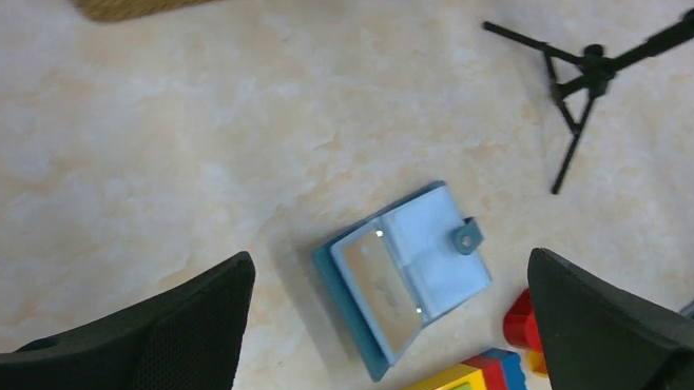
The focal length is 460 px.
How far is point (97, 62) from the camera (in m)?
0.31
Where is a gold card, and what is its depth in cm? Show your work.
Location: (365, 253)
Opposite edges: (359, 237), (410, 339)
Apparent span = sqrt((410 - 359)**2 + (339 - 237)**2) = 114 px
Real span ~ 8.7 cm
Distance = focal length * real span / apparent span = 460 * 8.7 / 114 = 35.1 cm
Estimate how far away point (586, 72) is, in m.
0.43
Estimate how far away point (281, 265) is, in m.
0.34
